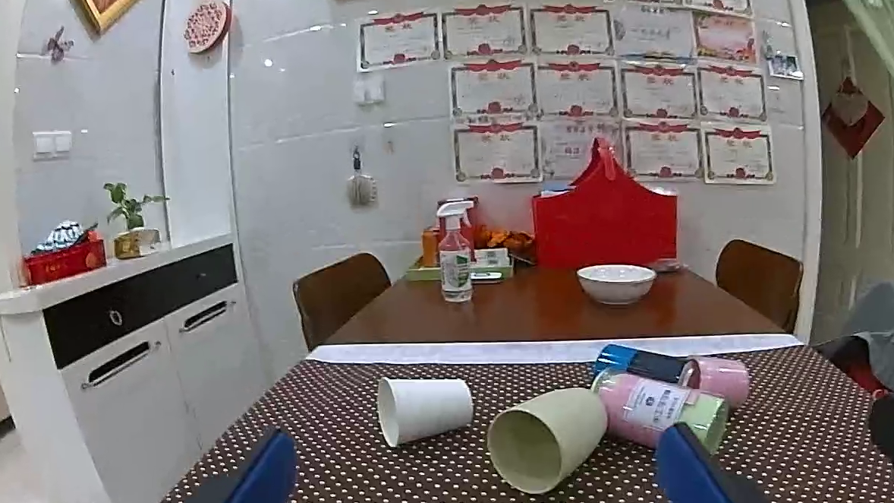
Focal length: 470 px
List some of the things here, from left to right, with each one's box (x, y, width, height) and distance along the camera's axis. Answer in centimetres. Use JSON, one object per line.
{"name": "green potted plant", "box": [104, 182, 64, 77], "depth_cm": 108.9}
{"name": "brown chair", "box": [293, 253, 97, 97], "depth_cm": 102.9}
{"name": "white cup", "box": [377, 378, 97, 70], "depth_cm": 45.3}
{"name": "clear spray bottle", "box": [437, 200, 36, 103], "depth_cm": 100.8}
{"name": "white cup", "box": [487, 388, 120, 106], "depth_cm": 42.1}
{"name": "white bowl", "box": [577, 264, 79, 41], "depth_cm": 90.1}
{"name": "pink cup", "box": [681, 357, 70, 50], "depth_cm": 45.6}
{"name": "brown chair", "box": [716, 239, 87, 93], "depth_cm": 100.7}

